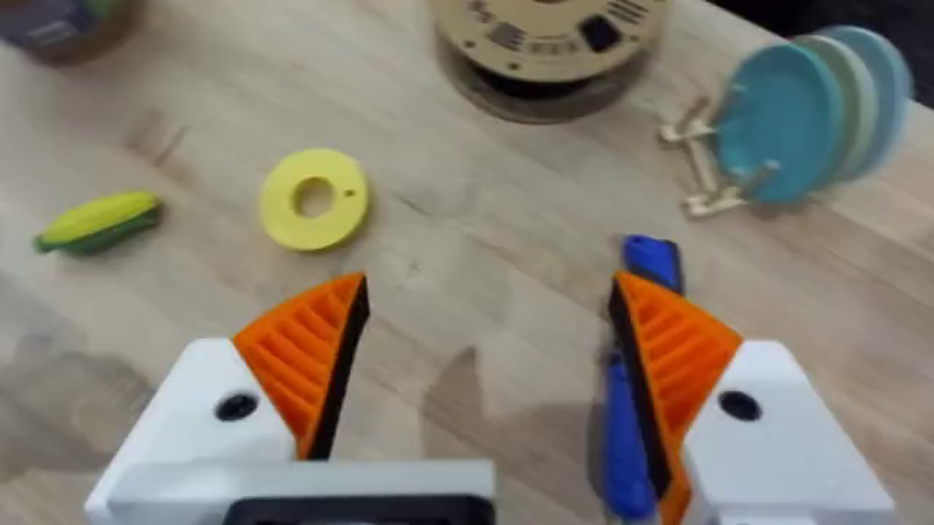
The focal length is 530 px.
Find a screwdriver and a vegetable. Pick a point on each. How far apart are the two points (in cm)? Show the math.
Screwdriver: pixel (650, 266), depth ≈ 40.0 cm
Vegetable: pixel (101, 223), depth ≈ 42.3 cm
Offset across the image ≈ 42.9 cm
Depth offset = 42.3 − 40.0 = 2.3 cm
Distance = √(offset across the image² + depth offset²) = √(42.9² + 2.3²) = 43.0 cm
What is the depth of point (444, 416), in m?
0.409
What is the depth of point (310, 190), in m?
0.455
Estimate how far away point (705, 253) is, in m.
0.438
